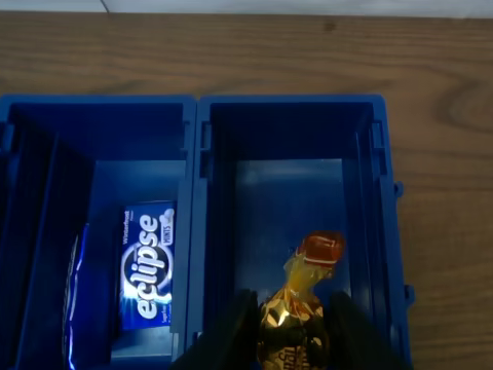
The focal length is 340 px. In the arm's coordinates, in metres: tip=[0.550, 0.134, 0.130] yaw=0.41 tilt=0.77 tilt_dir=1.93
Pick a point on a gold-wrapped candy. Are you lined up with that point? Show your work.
Gold-wrapped candy: pixel (301, 293)
Spot straight below the gripper: (298, 291)
Offset right in the picture ~ 0.000 m
Offset up in the picture ~ 0.000 m
Picture right, in the arm's axes = (cos(yaw), sin(yaw)) = (cos(0.41), sin(0.41)) = (0.917, 0.399)
Picture up, in the arm's axes = (-sin(yaw), cos(yaw)) = (-0.399, 0.917)
Move = offset right * picture right + offset up * picture up = 0.000 * (0.917, 0.399) + 0.000 * (-0.399, 0.917) = (0.000, 0.000) m
New position = tip + move = (0.550, 0.134) + (0.000, 0.000) = (0.550, 0.134) m
Distance to move = sqrt(0.000**2 + 0.000**2) = 0.000 m
Lined up (within 0.02 m)? 0.000 < 0.02, so yes
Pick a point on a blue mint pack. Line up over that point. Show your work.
Blue mint pack: pixel (142, 269)
Spot straight below the gripper: (298, 291)
Offset right in the picture ~ -0.088 m
Offset up in the picture ~ 0.006 m
Picture right, in the arm's axes = (cos(yaw), sin(yaw)) = (cos(0.41), sin(0.41)) = (0.917, 0.399)
Picture up, in the arm's axes = (-sin(yaw), cos(yaw)) = (-0.399, 0.917)
Move = offset right * picture right + offset up * picture up = -0.088 * (0.917, 0.399) + 0.006 * (-0.399, 0.917) = (-0.083, -0.030) m
New position = tip + move = (0.550, 0.134) + (-0.083, -0.030) = (0.467, 0.104) m
Distance to move = sqrt((-0.083)**2 + (-0.030)**2) = 0.088 m
Already lined up (within 0.02 m)? 0.088 >= 0.02, so no
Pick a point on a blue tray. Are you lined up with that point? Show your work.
Blue tray: pixel (290, 104)
Spot straight below the gripper: (298, 291)
Offset right in the picture ~ -0.003 m
Offset up in the picture ~ 0.094 m
Picture right, in the arm's axes = (cos(yaw), sin(yaw)) = (cos(0.41), sin(0.41)) = (0.917, 0.399)
Picture up, in the arm's axes = (-sin(yaw), cos(yaw)) = (-0.399, 0.917)
Move = offset right * picture right + offset up * picture up = -0.003 * (0.917, 0.399) + 0.094 * (-0.399, 0.917) = (-0.040, 0.085) m
New position = tip + move = (0.550, 0.134) + (-0.040, 0.085) = (0.510, 0.219) m
Distance to move = sqrt((-0.040)**2 + 0.085**2) = 0.094 m
Lined up (within 0.02 m)? 0.094 >= 0.02, so no
